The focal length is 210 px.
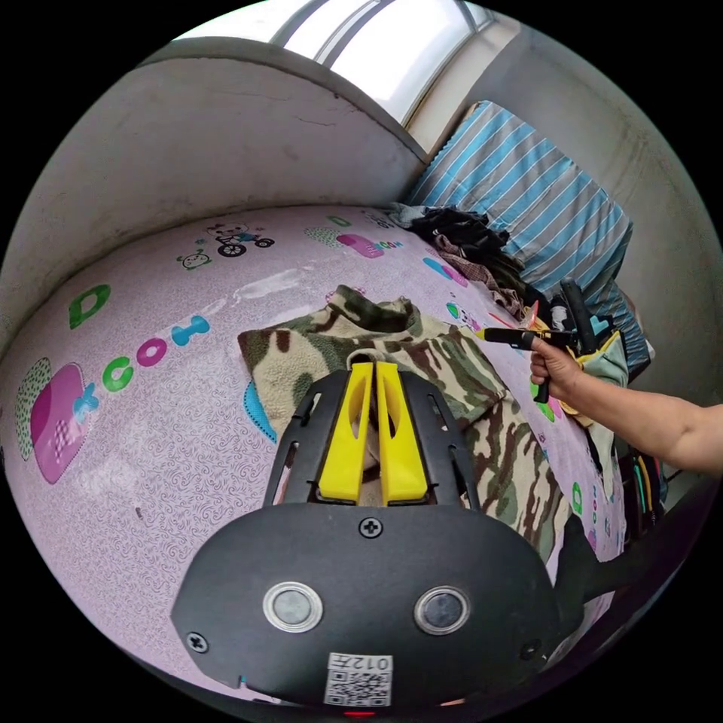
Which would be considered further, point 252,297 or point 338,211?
point 338,211

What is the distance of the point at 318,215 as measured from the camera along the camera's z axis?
627 mm

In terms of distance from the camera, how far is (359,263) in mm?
487

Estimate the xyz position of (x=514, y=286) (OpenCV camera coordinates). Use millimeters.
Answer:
(689, -376, 796)

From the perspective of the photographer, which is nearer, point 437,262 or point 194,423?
point 194,423

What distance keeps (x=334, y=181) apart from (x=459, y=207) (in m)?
0.798

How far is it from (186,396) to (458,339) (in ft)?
1.502

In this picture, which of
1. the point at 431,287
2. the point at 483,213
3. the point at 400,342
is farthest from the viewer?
the point at 483,213

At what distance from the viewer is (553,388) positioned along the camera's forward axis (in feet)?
0.860

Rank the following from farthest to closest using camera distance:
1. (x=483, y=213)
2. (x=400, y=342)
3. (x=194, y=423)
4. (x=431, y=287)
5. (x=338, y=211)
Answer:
(x=483, y=213) > (x=338, y=211) > (x=431, y=287) > (x=400, y=342) > (x=194, y=423)

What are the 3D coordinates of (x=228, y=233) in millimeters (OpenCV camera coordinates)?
(-320, -314, 373)

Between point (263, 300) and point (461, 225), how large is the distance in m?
0.896

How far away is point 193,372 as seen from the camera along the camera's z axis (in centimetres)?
19.2

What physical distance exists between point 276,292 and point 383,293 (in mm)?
226

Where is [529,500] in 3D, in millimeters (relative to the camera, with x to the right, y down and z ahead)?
(288, 233, 259)

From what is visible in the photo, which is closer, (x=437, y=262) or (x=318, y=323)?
(x=318, y=323)

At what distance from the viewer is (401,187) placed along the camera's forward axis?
1029 millimetres

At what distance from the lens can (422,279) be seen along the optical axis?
59.0 cm

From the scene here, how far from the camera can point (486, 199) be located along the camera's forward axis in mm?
888

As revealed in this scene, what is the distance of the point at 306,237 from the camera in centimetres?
47.7

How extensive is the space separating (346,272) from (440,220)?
28.80 inches

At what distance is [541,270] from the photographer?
0.933 meters

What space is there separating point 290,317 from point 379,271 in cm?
30.6
